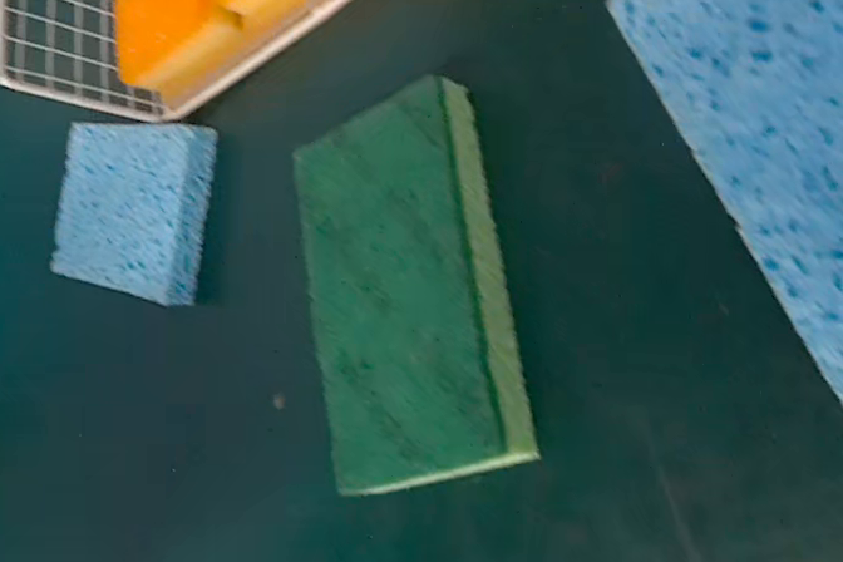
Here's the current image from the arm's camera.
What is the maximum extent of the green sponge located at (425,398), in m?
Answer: Around 0.117 metres
